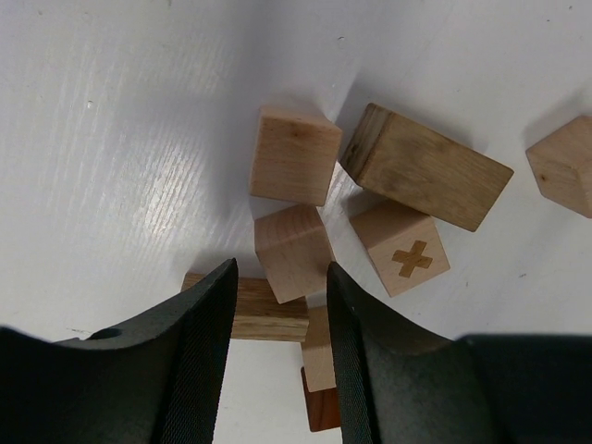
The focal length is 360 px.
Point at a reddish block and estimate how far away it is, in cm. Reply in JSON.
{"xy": [321, 413], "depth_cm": 18.8}
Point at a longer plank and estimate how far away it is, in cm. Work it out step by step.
Position in the image: (425, 166)
Edge pixels: (352, 136), (492, 204)
Size in pixels = sqrt((492 - 352)^2 + (204 - 136)^2) = 156 px
Physical size ≈ 6.4 cm
Distance = focal length * physical size / size in pixels = 360 * 6.4 / 156 = 14.8 cm
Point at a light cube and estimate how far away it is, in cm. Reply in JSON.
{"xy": [292, 252], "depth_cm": 14.5}
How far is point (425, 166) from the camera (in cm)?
13.9
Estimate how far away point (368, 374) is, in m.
0.067
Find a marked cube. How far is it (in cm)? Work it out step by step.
Position in the image: (401, 248)
Edge pixels: (382, 202), (423, 281)
Size in pixels = sqrt((423 - 382)^2 + (281 - 202)^2) = 89 px
Physical size ≈ 4.1 cm
Distance = focal length * physical size / size in pixels = 360 * 4.1 / 89 = 16.6 cm
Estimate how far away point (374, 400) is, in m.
0.063
